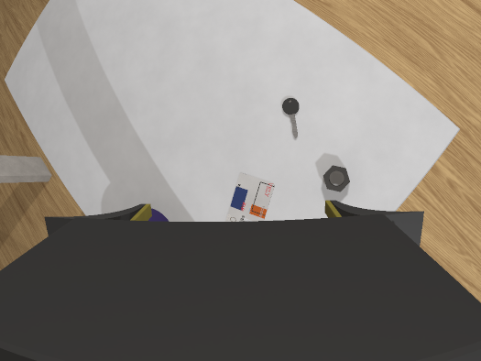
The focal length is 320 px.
[request] Left of the end effector or right of it, where's the nut?
[reply] right
[request] Operator here: in the gripper camera, should I jog up or down to aim at the key?
[reply] up
[request] From the fingertips, how far forward (along the gripper axis) is the key? (in metres) Digits only.
[reply] 0.302
[request] Do you know how far the fingertips are from the card? (in metres) Digits only.
[reply] 0.310
[request] What is the lateral distance, with direction, from the gripper tips to the key? (in metres) Digits only. Count right as positive.
[reply] 0.061
